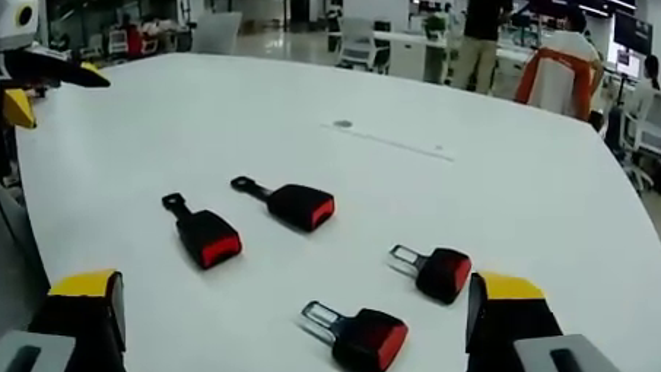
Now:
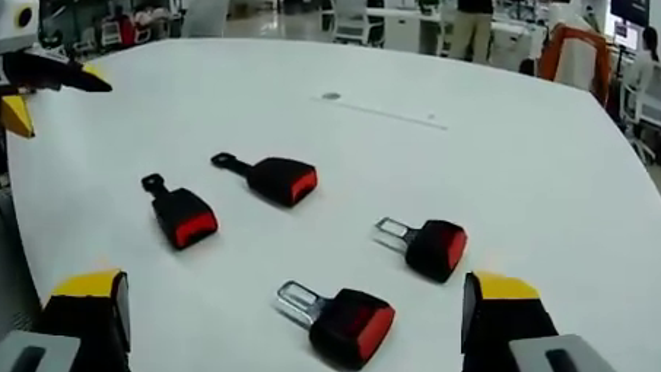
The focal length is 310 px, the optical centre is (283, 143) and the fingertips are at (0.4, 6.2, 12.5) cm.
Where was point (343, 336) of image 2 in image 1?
[366, 349]
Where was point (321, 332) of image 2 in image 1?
[343, 347]
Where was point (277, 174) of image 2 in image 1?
[297, 200]
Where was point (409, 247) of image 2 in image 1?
[419, 272]
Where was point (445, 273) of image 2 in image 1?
[452, 295]
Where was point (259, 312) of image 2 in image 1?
[283, 330]
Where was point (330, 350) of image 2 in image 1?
[351, 364]
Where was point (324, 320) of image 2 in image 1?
[346, 336]
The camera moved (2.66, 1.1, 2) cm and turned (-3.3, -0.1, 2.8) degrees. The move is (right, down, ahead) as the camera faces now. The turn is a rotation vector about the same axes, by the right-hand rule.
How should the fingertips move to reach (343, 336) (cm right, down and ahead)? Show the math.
Same point in image 1: (366, 349)
Lens distortion: too large to triangulate
Depth by eye: about 16.4 cm
Right of the camera: about 3.8 cm
Down from the camera: about 12.0 cm
Offset = (right, down, depth) - fingertips = (3.8, 12.0, 16.4) - (0.4, 6.2, 12.5) = (3.4, 5.8, 3.9) cm
Between the fingers? no
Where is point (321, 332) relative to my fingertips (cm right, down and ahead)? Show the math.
Same point in image 1: (343, 347)
Lens distortion: too large to triangulate
Depth by eye: about 17.3 cm
Right of the camera: about 2.4 cm
Down from the camera: about 12.3 cm
Offset = (right, down, depth) - fingertips = (2.4, 12.3, 17.3) - (0.4, 6.2, 12.5) = (2.0, 6.1, 4.8) cm
Between the fingers? no
